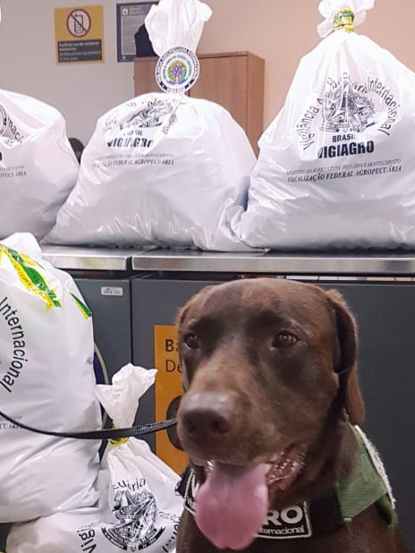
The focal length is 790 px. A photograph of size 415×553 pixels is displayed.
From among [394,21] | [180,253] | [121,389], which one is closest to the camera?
[121,389]

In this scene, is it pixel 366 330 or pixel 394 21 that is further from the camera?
pixel 394 21

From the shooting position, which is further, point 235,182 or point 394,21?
point 394,21

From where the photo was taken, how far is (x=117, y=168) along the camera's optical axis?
6.29 feet

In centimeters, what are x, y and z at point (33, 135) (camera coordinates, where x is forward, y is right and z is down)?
(201, -43, -35)

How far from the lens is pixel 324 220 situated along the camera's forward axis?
69.7 inches

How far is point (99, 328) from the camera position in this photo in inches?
72.1

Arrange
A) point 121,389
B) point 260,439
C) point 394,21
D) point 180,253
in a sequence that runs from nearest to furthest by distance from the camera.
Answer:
point 260,439, point 121,389, point 180,253, point 394,21

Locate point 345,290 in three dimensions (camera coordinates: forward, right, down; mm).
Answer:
(1660, 286, 31)

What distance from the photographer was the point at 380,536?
106 cm

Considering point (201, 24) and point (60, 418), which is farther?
point (201, 24)

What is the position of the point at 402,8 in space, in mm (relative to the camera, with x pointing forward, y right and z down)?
(5395, 1253, -1714)

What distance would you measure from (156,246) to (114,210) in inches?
5.4

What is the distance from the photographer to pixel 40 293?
1.59m

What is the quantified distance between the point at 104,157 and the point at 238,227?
375mm

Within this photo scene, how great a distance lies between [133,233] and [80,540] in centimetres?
78

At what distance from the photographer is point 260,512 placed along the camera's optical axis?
903mm

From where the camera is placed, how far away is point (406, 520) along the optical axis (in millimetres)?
1670

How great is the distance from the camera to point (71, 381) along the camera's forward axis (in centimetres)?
159

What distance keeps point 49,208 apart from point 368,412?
3.18ft

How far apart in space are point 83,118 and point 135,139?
4396mm

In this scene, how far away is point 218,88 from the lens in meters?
5.50

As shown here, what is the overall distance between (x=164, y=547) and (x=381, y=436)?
526mm
